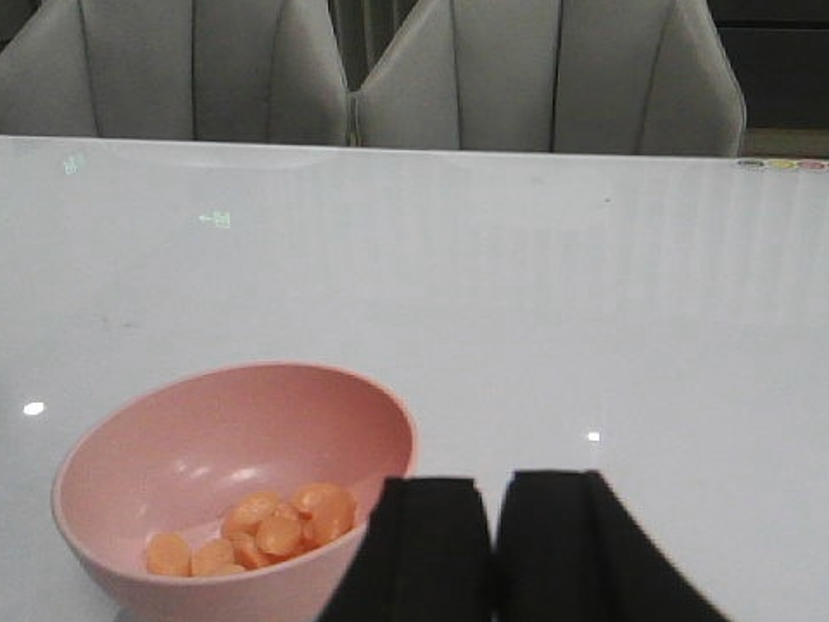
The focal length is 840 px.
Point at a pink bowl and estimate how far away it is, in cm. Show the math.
Location: (215, 437)
Edge pixels: (139, 617), (303, 365)
Size in pixels = sqrt((303 - 139)^2 + (617 - 365)^2) = 301 px
Physical size: about 12.9 cm
Distance from the camera = focal length * physical size / size in pixels = 840 * 12.9 / 301 = 36.0 cm
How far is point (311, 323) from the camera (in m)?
0.54
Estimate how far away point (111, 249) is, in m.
0.65
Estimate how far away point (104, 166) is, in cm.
83.3
